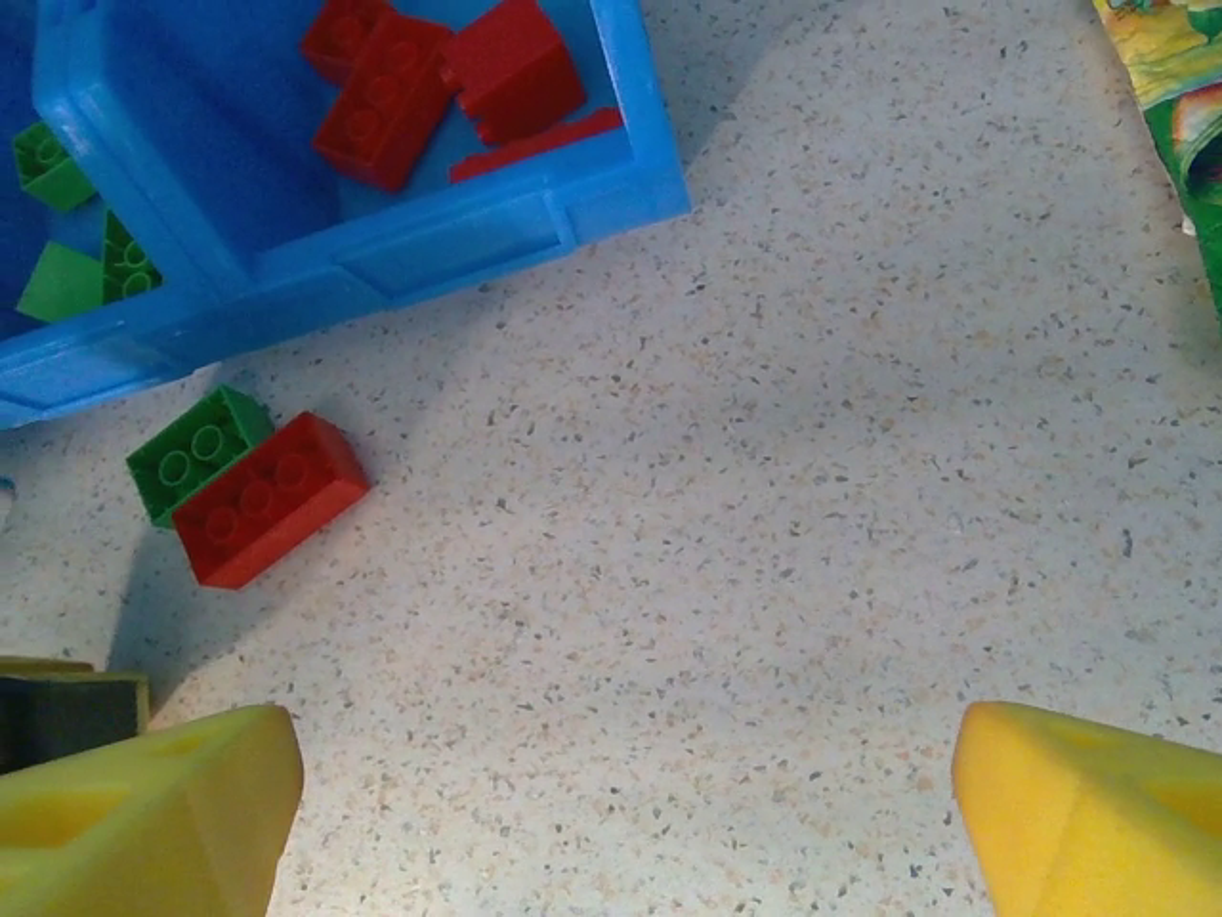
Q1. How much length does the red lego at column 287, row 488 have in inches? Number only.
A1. 2.6

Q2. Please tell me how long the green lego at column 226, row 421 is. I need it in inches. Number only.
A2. 2.1

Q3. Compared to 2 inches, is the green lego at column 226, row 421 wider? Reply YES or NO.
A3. NO

